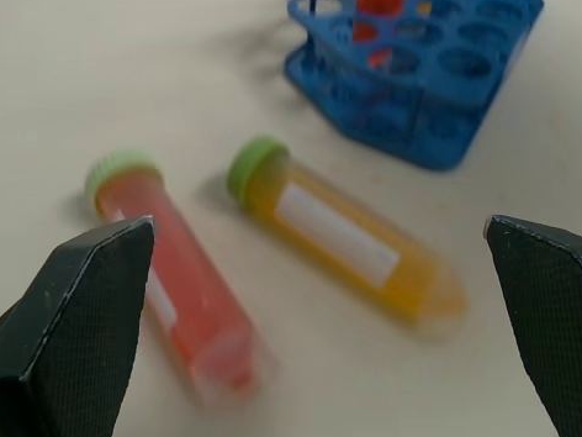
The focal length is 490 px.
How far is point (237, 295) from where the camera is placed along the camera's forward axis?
196 mm

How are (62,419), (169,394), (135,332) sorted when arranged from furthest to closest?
1. (169,394)
2. (135,332)
3. (62,419)

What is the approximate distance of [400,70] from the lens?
0.839ft

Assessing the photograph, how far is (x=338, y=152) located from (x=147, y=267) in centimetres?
17.5

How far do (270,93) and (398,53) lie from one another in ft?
0.26

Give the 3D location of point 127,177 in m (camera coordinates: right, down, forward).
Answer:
(-0.071, -0.018, 0.208)

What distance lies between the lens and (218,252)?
21.0cm

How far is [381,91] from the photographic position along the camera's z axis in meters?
0.26

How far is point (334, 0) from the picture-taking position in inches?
11.35

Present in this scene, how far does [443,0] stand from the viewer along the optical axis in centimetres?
29.6

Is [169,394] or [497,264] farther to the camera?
[169,394]

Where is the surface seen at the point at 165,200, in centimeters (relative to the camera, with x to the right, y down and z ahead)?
(-5.4, -0.8, 20.6)

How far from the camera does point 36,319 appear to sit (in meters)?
0.06

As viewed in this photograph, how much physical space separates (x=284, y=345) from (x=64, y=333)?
127mm

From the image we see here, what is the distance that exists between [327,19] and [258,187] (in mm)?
122

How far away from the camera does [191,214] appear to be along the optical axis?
0.22 m

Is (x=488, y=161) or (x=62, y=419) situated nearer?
(x=62, y=419)

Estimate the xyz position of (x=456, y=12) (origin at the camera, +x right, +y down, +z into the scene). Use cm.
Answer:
(10.0, -12.4, 28.7)

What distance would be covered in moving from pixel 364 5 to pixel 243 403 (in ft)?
0.75

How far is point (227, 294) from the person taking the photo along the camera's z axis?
181 millimetres

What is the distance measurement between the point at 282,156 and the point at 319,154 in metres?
0.04

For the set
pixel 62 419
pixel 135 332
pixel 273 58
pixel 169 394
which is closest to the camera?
pixel 62 419

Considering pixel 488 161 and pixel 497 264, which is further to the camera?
pixel 488 161
